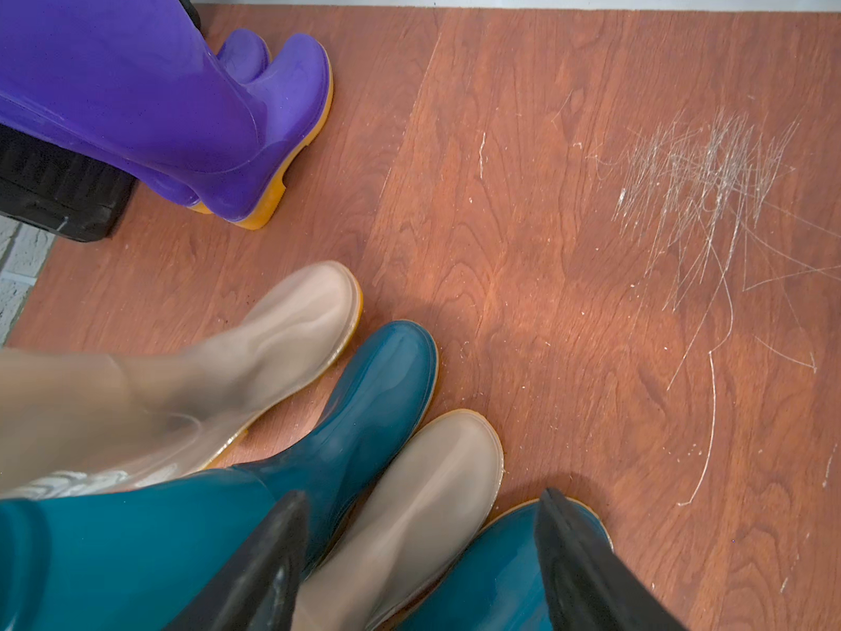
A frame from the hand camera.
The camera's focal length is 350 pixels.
Before grasping the outer teal boot at (491, 594), should you move the gripper right?
Yes

How much further along its pointing direction must the tool tip go to reach the level of the outer teal boot at (491, 594)? Measure in inches.
Approximately 2.9 inches

From fingertips to the beige boot at (424, 511), what's the distance? Measure in inches.
Approximately 7.2 inches

